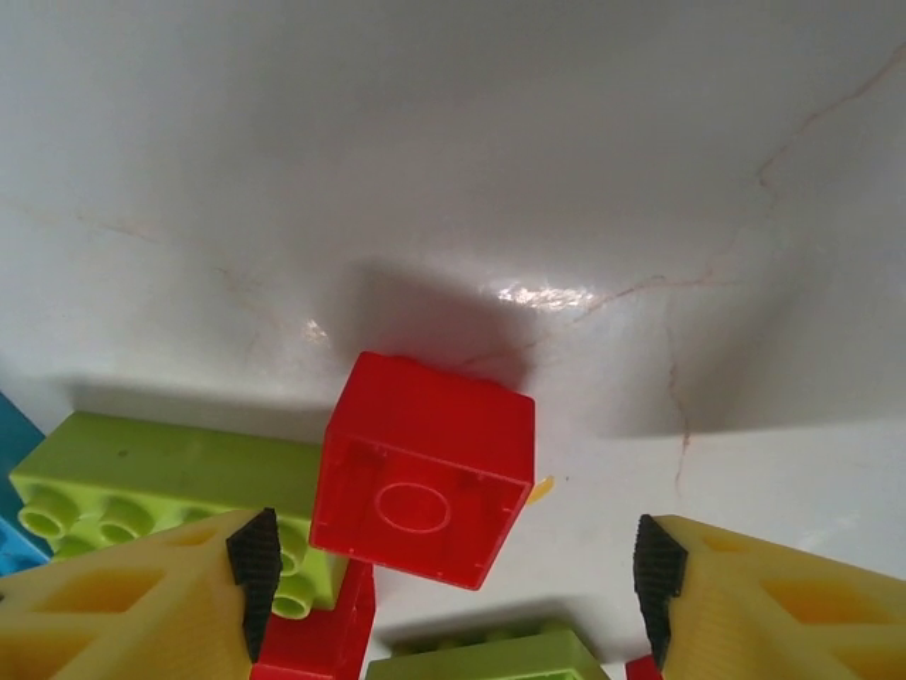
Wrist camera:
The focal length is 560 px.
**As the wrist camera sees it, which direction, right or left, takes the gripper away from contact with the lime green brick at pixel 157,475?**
right

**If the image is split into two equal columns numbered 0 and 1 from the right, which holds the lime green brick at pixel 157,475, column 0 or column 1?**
column 1

